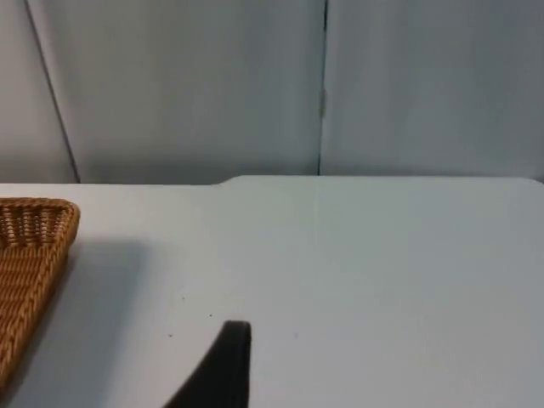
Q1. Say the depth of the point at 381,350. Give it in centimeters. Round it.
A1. I'd say 54 cm.

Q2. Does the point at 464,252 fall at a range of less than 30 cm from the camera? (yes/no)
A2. no

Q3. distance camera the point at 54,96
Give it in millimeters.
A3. Looks like 771 mm.

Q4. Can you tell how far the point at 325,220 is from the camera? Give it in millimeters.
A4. The point at 325,220 sits about 724 mm away.

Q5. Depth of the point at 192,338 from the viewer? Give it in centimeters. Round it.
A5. Roughly 54 cm.

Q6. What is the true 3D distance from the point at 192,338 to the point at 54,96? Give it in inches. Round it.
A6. Roughly 18 in.

